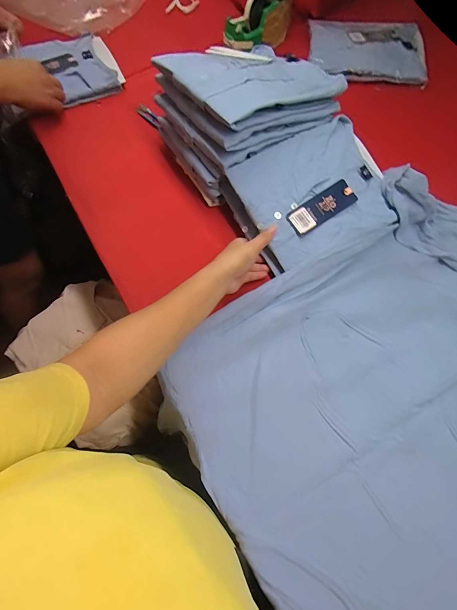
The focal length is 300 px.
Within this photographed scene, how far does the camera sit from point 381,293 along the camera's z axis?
1.671 ft

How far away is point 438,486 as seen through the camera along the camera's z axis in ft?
1.321

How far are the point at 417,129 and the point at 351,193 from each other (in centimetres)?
31.7

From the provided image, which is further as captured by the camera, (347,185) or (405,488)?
(347,185)

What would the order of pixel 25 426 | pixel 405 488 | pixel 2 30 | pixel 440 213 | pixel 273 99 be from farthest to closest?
pixel 2 30 > pixel 440 213 > pixel 273 99 > pixel 405 488 > pixel 25 426

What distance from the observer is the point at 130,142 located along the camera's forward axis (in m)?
0.692

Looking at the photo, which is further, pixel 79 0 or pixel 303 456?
pixel 79 0

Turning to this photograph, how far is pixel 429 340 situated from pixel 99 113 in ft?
2.639

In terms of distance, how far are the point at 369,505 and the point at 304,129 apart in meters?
0.595

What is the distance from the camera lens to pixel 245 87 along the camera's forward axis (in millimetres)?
485

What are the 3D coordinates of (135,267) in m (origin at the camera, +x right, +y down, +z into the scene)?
(-0.212, -0.082, 0.683)

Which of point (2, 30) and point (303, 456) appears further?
point (2, 30)

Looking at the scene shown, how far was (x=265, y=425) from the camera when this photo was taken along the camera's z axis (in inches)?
17.10

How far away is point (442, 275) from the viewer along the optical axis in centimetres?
52.5

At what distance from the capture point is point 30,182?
92.1 centimetres

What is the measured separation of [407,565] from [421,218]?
52.1 cm

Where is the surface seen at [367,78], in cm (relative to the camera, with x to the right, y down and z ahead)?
(30.3, -49.3, 72.1)

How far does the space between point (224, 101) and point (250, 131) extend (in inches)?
2.24

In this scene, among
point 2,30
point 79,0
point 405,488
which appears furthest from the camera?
point 79,0

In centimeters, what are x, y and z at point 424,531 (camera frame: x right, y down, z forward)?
(25.3, 29.4, 38.6)

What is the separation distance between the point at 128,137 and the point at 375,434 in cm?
74.6

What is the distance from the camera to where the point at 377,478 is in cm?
40.5

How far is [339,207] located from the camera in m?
0.516
